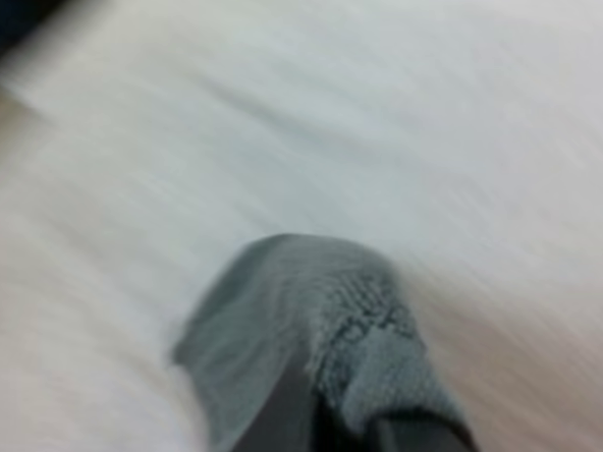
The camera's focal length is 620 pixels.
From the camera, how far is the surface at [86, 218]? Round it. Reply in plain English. Estimated at 48 cm.
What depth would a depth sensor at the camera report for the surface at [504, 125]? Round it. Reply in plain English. It's roughly 42 cm from the lens.
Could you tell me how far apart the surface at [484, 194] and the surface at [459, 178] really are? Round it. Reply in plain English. roughly 2 cm
